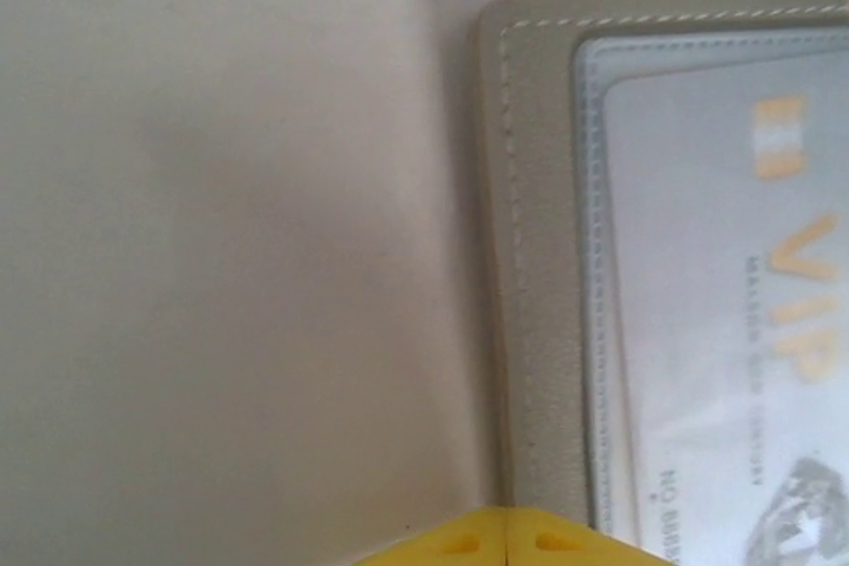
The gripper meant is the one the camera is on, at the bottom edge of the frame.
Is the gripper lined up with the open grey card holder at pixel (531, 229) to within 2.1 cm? no
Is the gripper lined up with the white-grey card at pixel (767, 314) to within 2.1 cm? no
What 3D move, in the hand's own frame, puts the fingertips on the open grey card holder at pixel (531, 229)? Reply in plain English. It's 0.3 cm to the right, 4.2 cm up and 1.4 cm forward in the gripper's frame.
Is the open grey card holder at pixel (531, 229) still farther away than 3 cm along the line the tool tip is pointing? no
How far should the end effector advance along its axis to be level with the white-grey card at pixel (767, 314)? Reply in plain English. Something like 1.9 cm.
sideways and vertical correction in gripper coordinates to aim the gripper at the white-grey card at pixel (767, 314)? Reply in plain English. Aligning the claw with the white-grey card at pixel (767, 314) in the tool frame takes 3.9 cm to the right and 2.7 cm up.
